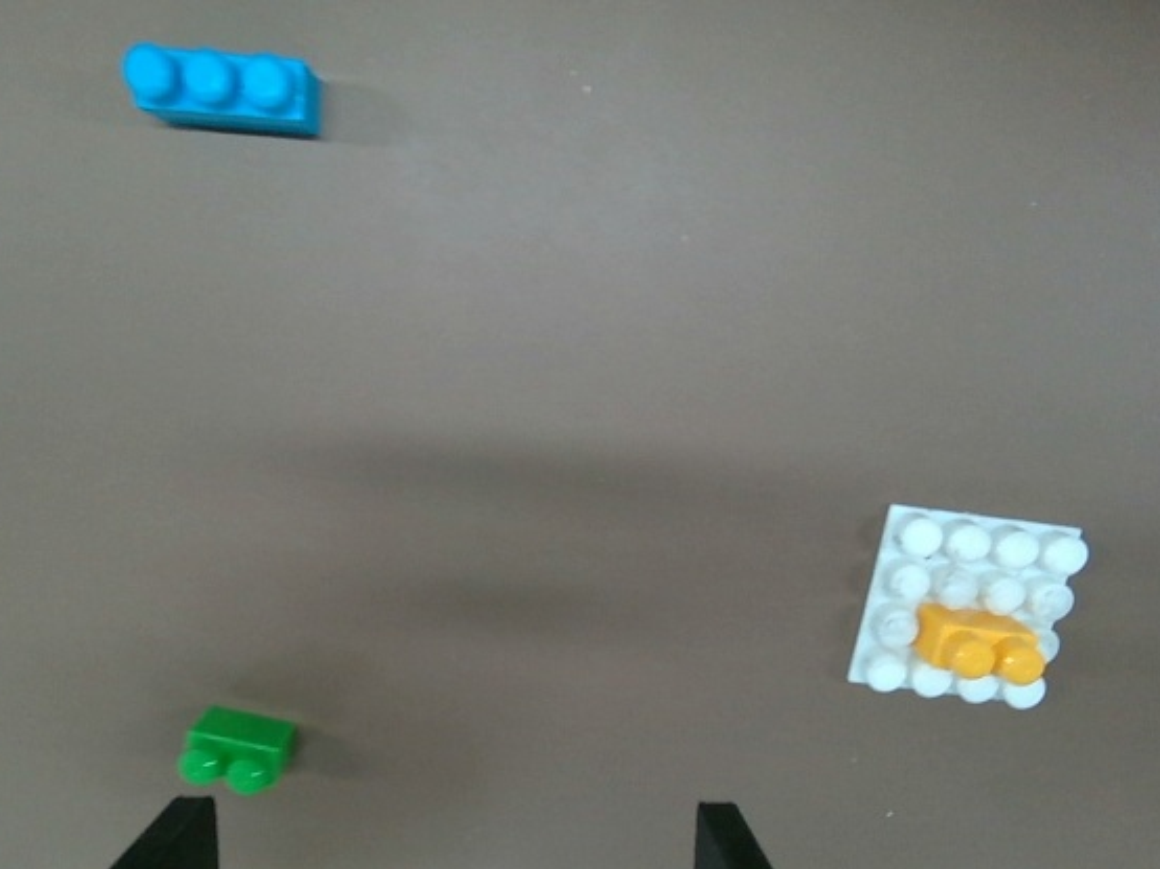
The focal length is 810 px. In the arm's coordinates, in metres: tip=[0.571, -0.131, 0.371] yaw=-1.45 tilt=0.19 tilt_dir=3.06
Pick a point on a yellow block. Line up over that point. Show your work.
Yellow block: at (972, 643)
Spot straight below the gripper: (517, 447)
Offset right in the image ≈ 0.281 m
Offset up in the image ≈ -0.116 m
Image right, in the arm's axes = (cos(yaw), sin(yaw)) = (cos(-1.45), sin(-1.45)) = (0.121, -0.993)
Image up, in the arm's axes = (-sin(yaw), cos(yaw)) = (0.993, 0.121)
Move = offset right * image right + offset up * image up = 0.281 * (0.121, -0.993) + (-0.116) * (0.993, 0.121) = (-0.081, -0.293) m
Goal = tip + move = (0.571, -0.131) + (-0.081, -0.293) = (0.490, -0.424) m
Distance to move = sqrt((-0.081)^2 + (-0.293)^2) = 0.304 m
Already lined up (within 0.02 m)? 0.304 >= 0.02, so no
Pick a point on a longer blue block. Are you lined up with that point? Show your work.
Longer blue block: at (208, 88)
Spot straight below the gripper: (517, 447)
Offset right in the image ≈ -0.161 m
Offset up in the image ≈ 0.207 m
Image right, in the arm's axes = (cos(yaw), sin(yaw)) = (cos(-1.45), sin(-1.45)) = (0.121, -0.993)
Image up, in the arm's axes = (-sin(yaw), cos(yaw)) = (0.993, 0.121)
Move = offset right * image right + offset up * image up = -0.161 * (0.121, -0.993) + 0.207 * (0.993, 0.121) = (0.186, 0.185) m
Goal = tip + move = (0.571, -0.131) + (0.186, 0.185) = (0.757, 0.054) m
Distance to move = sqrt(0.186^2 + 0.185^2) = 0.262 m
Lined up (within 0.02 m)? 0.262 >= 0.02, so no
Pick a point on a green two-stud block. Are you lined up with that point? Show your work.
Green two-stud block: at (233, 744)
Spot straight below the gripper: (517, 447)
Offset right in the image ≈ -0.193 m
Offset up in the image ≈ -0.192 m
Image right, in the arm's axes = (cos(yaw), sin(yaw)) = (cos(-1.45), sin(-1.45)) = (0.121, -0.993)
Image up, in the arm's axes = (-sin(yaw), cos(yaw)) = (0.993, 0.121)
Move = offset right * image right + offset up * image up = -0.193 * (0.121, -0.993) + (-0.192) * (0.993, 0.121) = (-0.214, 0.168) m
Goal = tip + move = (0.571, -0.131) + (-0.214, 0.168) = (0.357, 0.037) m
Distance to move = sqrt((-0.214)^2 + 0.168^2) = 0.272 m
Lined up (within 0.02 m)? 0.272 >= 0.02, so no
